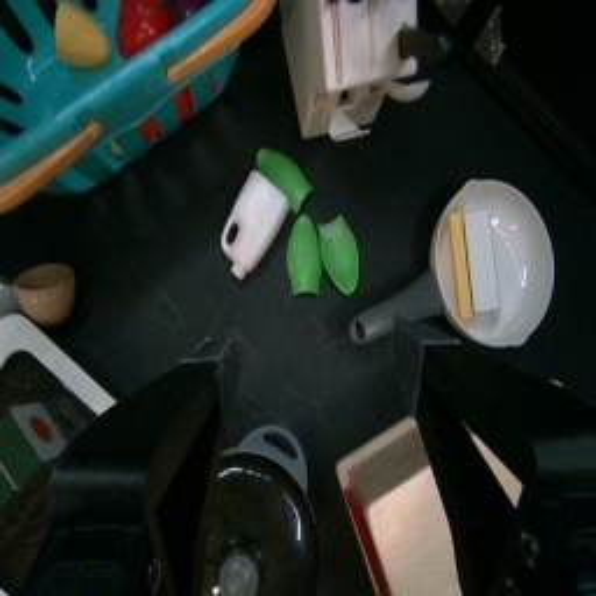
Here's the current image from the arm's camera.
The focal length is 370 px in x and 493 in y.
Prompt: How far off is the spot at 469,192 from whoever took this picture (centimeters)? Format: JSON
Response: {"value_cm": 34.2}

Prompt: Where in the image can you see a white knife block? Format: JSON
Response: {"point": [345, 59]}

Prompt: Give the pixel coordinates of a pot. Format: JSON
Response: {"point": [243, 531]}

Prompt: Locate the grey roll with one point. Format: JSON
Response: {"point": null}

